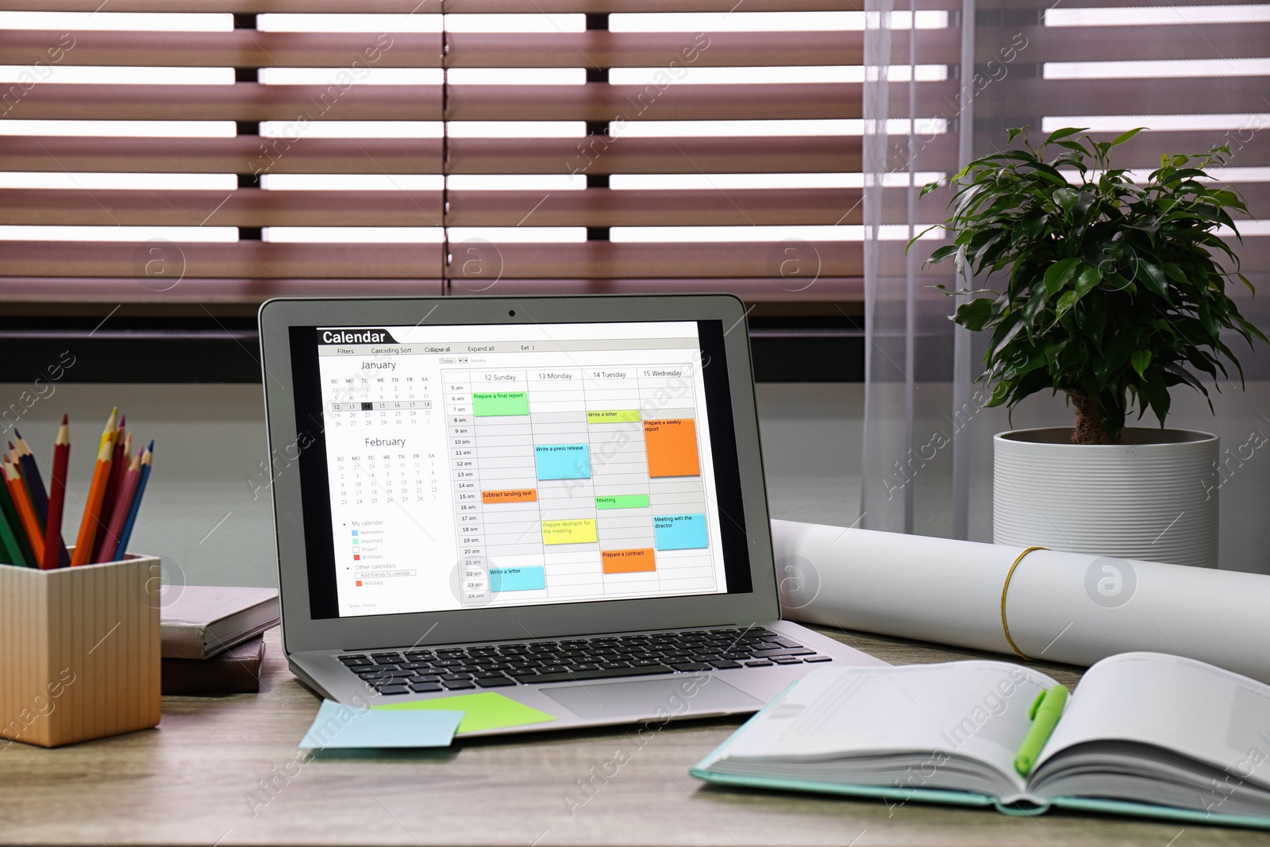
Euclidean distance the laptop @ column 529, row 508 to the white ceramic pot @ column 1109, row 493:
40 centimeters
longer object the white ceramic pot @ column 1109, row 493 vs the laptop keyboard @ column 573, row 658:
The laptop keyboard
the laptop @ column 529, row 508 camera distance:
97 centimeters
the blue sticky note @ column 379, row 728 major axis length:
8 centimeters
